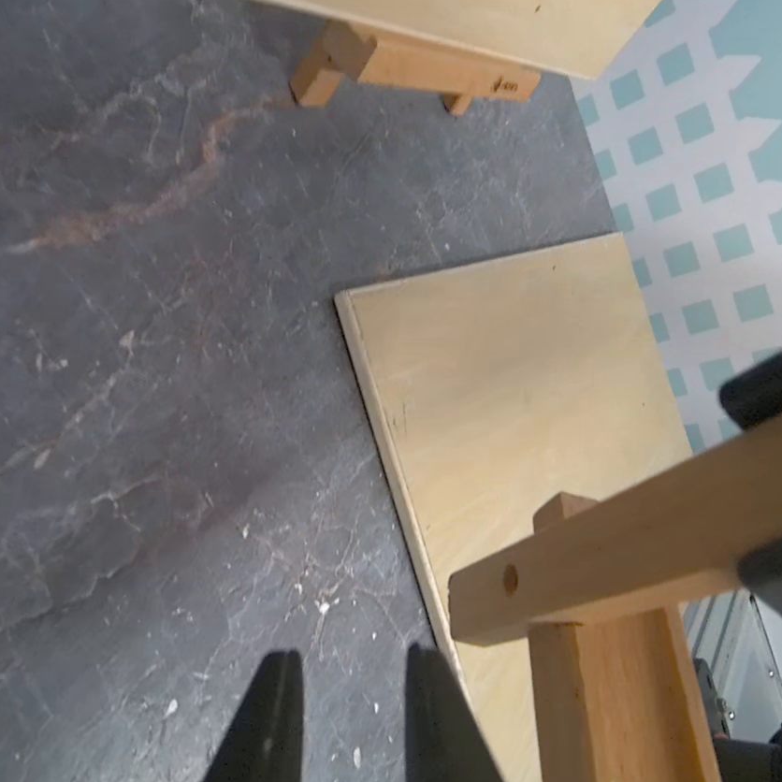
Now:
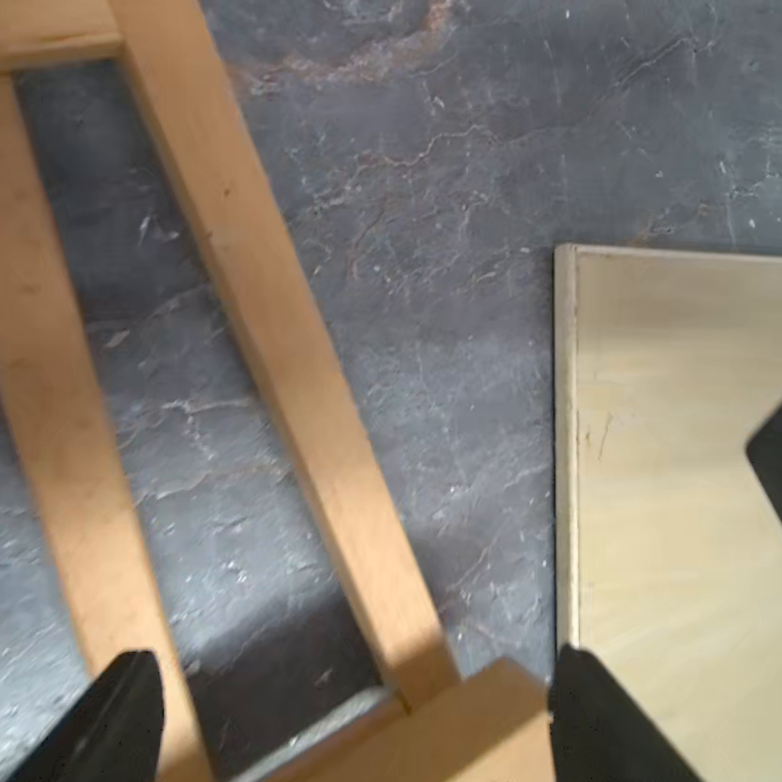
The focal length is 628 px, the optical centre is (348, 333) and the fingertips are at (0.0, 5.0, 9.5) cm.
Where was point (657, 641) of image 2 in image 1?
[481, 549]
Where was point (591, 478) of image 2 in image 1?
[405, 451]
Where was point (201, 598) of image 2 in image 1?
[163, 646]
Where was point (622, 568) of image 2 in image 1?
[442, 508]
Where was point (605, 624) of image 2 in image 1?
[444, 552]
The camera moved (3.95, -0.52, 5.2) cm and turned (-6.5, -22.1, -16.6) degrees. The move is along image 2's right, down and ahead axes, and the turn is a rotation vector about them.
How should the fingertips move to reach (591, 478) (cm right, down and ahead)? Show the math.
In image 1: (405, 451)
Lens distortion: small, but non-square pixels can throw off triangulation
Depth by eye: about 21.8 cm
Right of the camera: about 8.5 cm
Down from the camera: about 4.7 cm
Offset = (right, down, depth) - fingertips = (8.5, 4.7, 21.8) - (0.0, 5.0, 9.5) = (8.5, -0.3, 12.3) cm
If I closed now, would that point be between the fingertips? no
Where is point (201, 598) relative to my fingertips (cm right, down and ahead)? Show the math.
In image 1: (163, 646)
Lens distortion: small
Corrected for the turn = (163, 646) rotated by (6.5, 22.1, 16.6) degrees = (346, 522)
Parallax in x = 346 - 201 = 145 px
Pixels from centre = 346 - 348 = -2 px
Depth = (focal length * move right - pixels from centre * move ahead) / parallax = (628 * 3.95 - (-2) * 5.2) / 145 = (2480.6 - (-10.4)) / 145 = 2491 / 145 = 17.2 cm
Right of the camera: about -4.0 cm
Down from the camera: about 6.8 cm
Offset = (right, down, depth) - fingertips = (-4.0, 6.8, 17.2) - (0.0, 5.0, 9.5) = (-4.0, 1.8, 7.7) cm
If I closed now, would that point be between the fingertips? no
